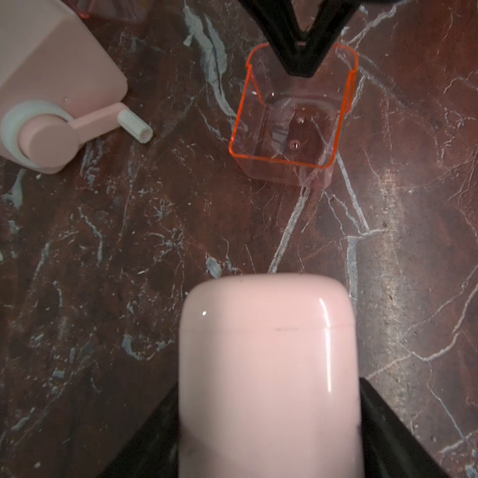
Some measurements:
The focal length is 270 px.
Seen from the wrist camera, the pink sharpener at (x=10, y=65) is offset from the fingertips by twelve centimetres left.
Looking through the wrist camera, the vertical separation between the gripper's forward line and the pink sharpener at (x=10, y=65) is ten centimetres up.
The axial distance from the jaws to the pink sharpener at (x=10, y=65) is nine centimetres.
